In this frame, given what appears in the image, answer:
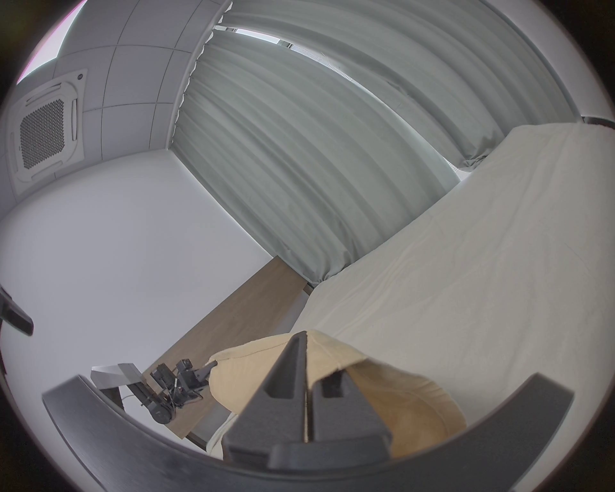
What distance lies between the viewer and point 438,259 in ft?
1.60

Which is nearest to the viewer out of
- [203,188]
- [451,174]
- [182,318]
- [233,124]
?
[451,174]

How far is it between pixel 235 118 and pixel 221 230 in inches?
40.09

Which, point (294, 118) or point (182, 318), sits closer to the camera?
point (182, 318)

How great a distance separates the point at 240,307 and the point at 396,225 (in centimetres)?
121.2

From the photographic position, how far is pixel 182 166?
1.57 metres

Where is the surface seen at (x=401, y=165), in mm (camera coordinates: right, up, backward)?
(563, 487, -854)

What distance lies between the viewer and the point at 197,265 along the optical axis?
1140mm

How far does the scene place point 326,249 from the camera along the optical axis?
4.445 ft

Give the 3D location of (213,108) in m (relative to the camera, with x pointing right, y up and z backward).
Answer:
(-0.876, 1.280, -1.136)

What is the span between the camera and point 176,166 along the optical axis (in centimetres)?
152.2

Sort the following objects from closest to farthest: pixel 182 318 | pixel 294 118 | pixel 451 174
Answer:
pixel 451 174
pixel 182 318
pixel 294 118

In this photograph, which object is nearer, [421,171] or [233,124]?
[421,171]

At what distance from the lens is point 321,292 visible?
127.5cm

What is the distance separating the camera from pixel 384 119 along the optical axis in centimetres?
76.0

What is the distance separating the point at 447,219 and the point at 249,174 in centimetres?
142.3

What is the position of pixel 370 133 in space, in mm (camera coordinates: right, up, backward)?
(373, 673, -838)

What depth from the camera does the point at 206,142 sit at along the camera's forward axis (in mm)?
1315

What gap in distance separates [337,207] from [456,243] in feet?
2.63

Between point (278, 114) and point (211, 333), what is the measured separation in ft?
5.02

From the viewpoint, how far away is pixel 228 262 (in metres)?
1.32

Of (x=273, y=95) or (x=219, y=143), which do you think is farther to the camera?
(x=219, y=143)

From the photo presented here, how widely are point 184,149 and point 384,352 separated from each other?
2417 millimetres
